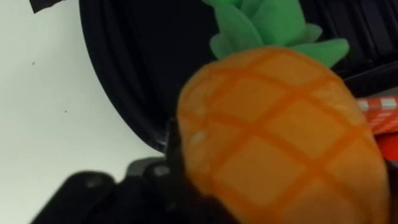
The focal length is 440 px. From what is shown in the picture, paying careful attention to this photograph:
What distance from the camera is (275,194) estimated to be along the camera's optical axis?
11.8 centimetres

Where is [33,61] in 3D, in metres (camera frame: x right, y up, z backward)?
(-0.122, 0.038, -0.314)

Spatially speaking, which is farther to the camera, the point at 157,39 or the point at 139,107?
the point at 157,39

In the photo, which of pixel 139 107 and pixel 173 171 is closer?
pixel 173 171

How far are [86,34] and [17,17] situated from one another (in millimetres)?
75

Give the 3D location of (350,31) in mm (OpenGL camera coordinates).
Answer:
(95, 51, -280)

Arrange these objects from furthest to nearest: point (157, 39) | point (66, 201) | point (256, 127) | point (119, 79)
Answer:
point (157, 39), point (119, 79), point (256, 127), point (66, 201)

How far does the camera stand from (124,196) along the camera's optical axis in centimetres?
11.9

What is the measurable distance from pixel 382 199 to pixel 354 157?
1.4 centimetres

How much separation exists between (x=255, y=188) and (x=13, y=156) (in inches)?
10.05

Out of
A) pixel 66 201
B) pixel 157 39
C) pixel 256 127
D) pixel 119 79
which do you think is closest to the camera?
pixel 66 201

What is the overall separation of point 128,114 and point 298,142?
0.17 meters

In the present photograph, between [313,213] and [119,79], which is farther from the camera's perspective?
[119,79]

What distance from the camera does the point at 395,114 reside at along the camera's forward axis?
194 millimetres

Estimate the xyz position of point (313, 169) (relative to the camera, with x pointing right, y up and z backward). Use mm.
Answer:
(31, -15, -122)

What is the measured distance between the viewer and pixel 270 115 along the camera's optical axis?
0.433 feet

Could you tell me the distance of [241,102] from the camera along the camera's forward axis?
13.8 cm

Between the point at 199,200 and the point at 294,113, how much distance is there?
0.04m

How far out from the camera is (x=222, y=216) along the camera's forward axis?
9.8cm

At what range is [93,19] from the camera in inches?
10.76

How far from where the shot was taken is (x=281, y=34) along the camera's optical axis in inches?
7.72

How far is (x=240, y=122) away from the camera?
5.22 inches

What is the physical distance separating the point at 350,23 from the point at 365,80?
46 mm
